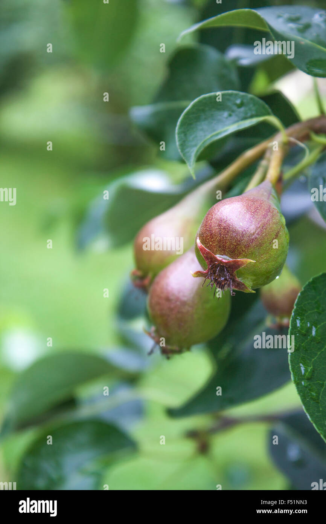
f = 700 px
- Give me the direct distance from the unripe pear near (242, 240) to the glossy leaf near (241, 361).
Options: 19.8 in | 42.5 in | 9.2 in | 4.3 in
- 4.3 in
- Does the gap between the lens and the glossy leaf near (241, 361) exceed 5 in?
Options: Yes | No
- Yes
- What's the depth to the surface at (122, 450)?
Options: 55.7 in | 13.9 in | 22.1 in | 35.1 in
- 13.9 in
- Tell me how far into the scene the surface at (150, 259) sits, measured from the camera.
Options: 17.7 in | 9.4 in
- 9.4 in
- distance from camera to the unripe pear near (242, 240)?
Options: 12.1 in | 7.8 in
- 7.8 in
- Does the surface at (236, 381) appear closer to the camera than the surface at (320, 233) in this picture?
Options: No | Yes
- Yes
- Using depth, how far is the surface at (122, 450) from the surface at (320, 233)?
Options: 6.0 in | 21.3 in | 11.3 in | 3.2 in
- 6.0 in
